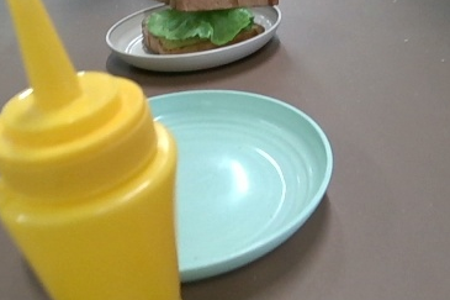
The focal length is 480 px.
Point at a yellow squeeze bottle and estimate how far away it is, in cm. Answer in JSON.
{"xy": [81, 157], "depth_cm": 9.5}
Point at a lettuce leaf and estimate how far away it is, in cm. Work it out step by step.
Pixel: (216, 25)
Opposite edges: (148, 27), (247, 27)
Size in pixels = 247 - 148 = 99 px
Actual size ~ 10.5 cm
Distance from the camera = focal length * actual size / size in pixels = 480 * 10.5 / 99 = 50.9 cm
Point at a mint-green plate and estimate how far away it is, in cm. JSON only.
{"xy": [254, 166], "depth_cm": 33.2}
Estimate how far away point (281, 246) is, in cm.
27.5
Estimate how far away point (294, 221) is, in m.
0.25
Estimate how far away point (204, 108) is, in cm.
38.6
